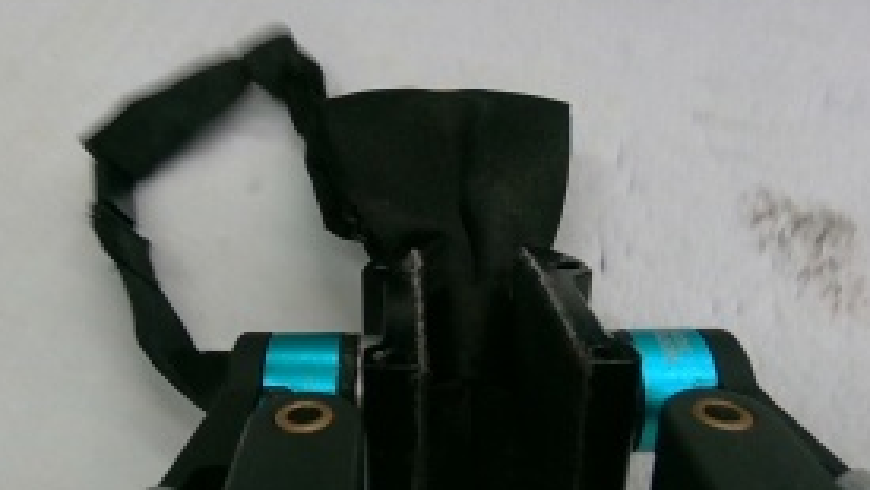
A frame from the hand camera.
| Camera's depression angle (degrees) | 53° |
